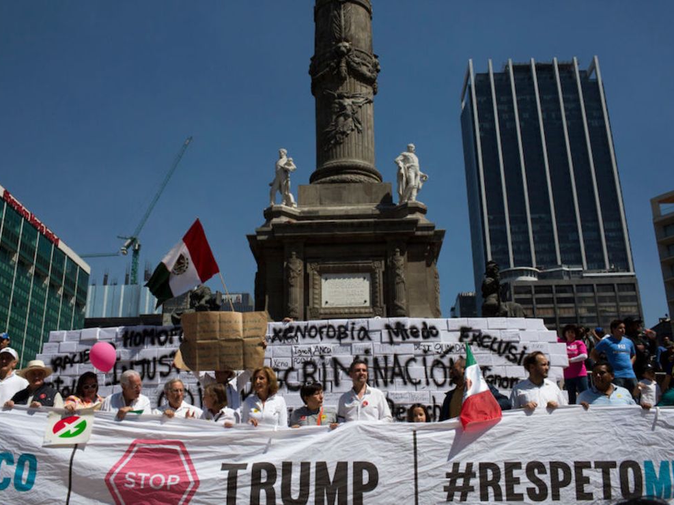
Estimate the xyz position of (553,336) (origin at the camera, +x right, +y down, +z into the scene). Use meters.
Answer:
(3.88, 1.51, 12.99)

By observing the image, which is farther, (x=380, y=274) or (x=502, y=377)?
(x=380, y=274)

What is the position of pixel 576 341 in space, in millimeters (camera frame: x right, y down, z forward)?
(4081, 1517, 12346)

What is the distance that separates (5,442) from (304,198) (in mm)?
15556

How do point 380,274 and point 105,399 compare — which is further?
point 380,274

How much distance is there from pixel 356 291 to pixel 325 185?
4.00m

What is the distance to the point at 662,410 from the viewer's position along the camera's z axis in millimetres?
7378

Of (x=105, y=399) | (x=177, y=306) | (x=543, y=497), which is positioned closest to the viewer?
(x=543, y=497)

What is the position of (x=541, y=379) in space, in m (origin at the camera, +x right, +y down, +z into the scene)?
(2.35, 1.46, 8.31)

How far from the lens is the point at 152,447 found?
7.27 m

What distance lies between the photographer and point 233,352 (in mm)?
9934

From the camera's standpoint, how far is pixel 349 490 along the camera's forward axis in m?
7.01

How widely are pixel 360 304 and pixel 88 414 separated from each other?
12921 mm

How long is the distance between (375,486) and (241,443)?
140cm

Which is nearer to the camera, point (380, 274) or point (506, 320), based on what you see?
point (506, 320)

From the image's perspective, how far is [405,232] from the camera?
20.4 metres

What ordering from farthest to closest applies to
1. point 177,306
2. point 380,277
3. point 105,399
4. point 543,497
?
point 177,306, point 380,277, point 105,399, point 543,497

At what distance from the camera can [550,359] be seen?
40.8 feet

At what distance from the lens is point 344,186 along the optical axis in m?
22.4

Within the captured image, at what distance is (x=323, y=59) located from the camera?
24105mm

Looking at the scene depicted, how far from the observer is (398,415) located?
11804mm

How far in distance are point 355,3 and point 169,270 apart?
1526 cm

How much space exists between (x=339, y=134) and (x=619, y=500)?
17789mm
